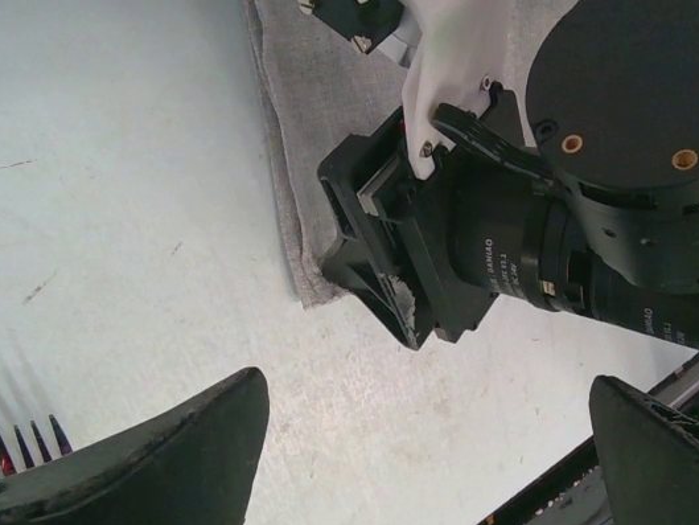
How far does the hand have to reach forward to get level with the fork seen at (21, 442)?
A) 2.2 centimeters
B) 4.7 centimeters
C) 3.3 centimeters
C
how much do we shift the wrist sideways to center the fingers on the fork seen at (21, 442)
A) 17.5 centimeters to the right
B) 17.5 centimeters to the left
B
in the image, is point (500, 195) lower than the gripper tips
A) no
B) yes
A
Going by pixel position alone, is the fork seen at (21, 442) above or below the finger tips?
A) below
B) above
A
